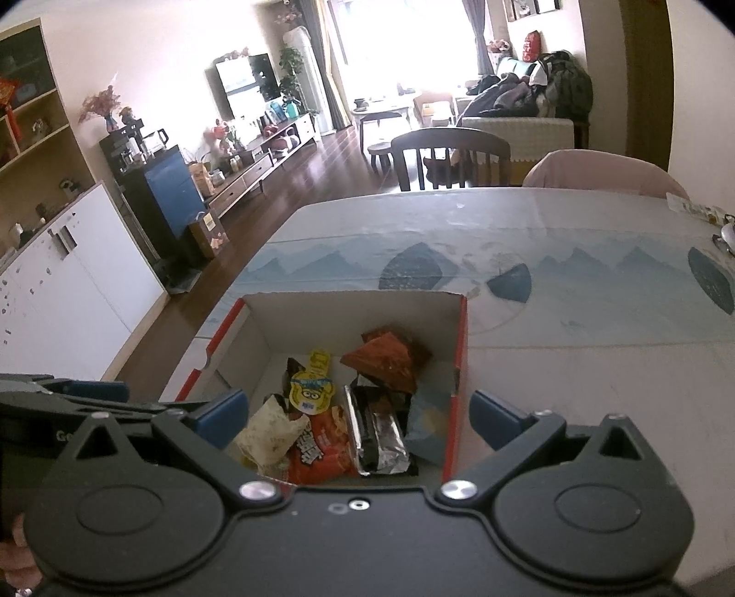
Prompt: Depth estimate for the table located at (573, 367), please. [centimeters]
Response: 34.7

Prompt: How far back from the lens is the yellow cartoon pack (centimeters)?
Response: 37.3

Prompt: Camera-to-brown-orange pack located at (386, 358) range (centimeters)?
Response: 32.2

Prompt: How far is point (473, 454) from point (410, 499) (centimeters)?
Response: 29.1

Prompt: Locate an orange-red pack with one point.
Response: (321, 448)

